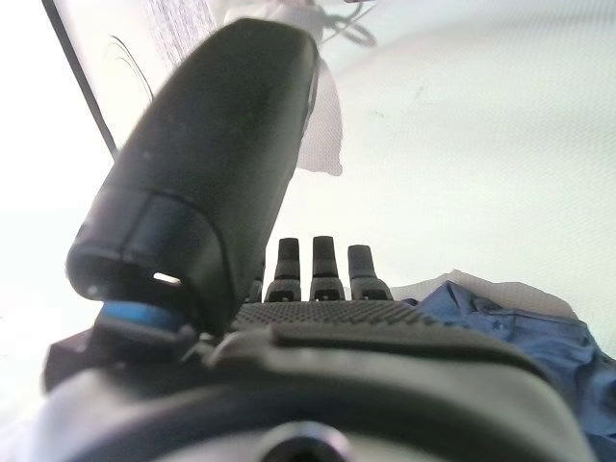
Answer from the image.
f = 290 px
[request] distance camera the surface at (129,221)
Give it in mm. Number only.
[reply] 50
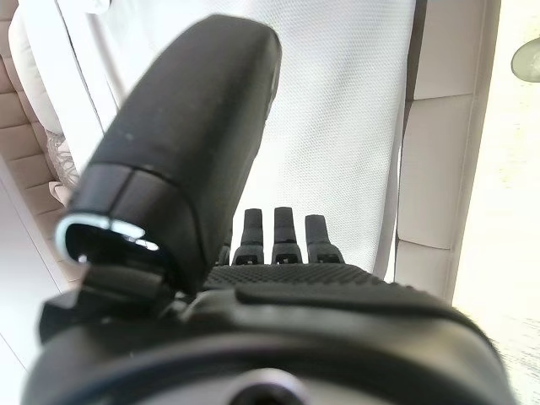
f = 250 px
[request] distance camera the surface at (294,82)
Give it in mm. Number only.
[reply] 338
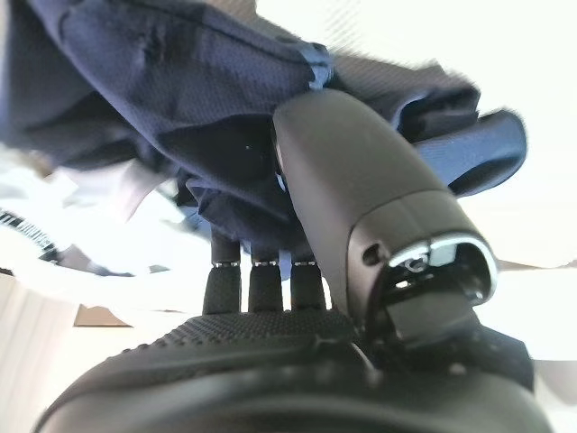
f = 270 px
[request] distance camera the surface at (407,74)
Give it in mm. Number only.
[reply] 131
